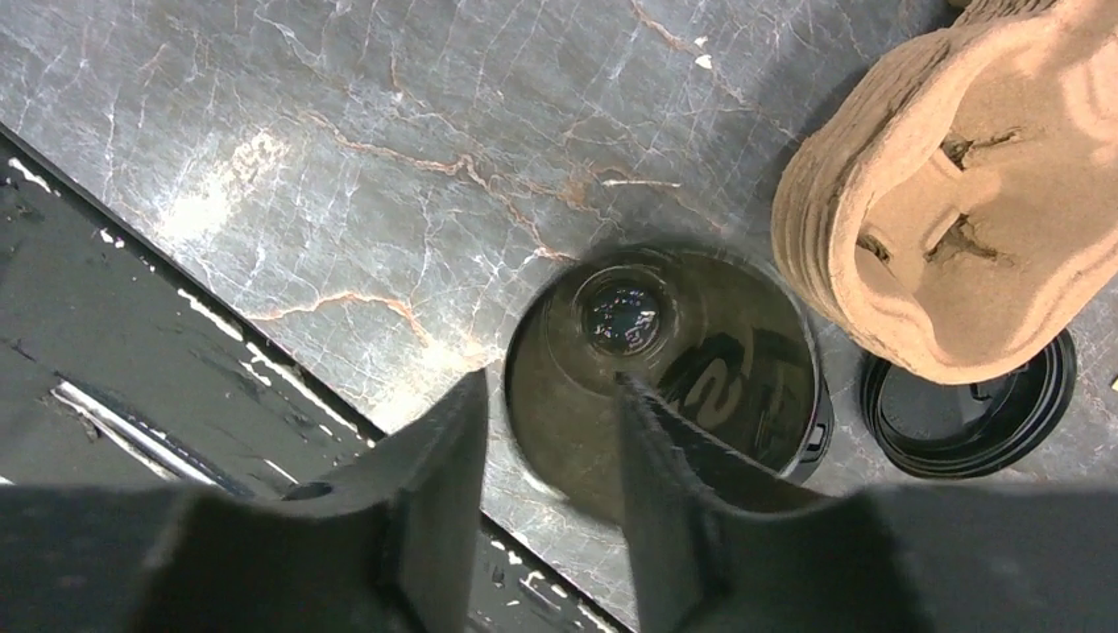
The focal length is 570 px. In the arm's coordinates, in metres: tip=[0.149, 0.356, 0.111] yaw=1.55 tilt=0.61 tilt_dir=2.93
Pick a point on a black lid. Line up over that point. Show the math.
Black lid: pixel (952, 431)
Where the gripper would land: (520, 290)
Error right in the image ≈ 0.213 m
Error up in the image ≈ -0.075 m
Image right, in the arm's axes = (cos(yaw), sin(yaw)) = (cos(1.55), sin(1.55)) = (0.021, 1.000)
Image up, in the arm's axes = (-sin(yaw), cos(yaw)) = (-1.000, 0.021)
Move = error right · image right + error up · image up = 0.213 · (0.021, 1.000) + (-0.075) · (-1.000, 0.021) = (0.079, 0.211) m
Target = tip + move = (0.149, 0.356) + (0.079, 0.211) = (0.228, 0.567) m
Distance to move = √(0.079² + 0.211²) = 0.225 m
Lined up before moving (within 0.02 m)? 0.225 ≥ 0.02, so no
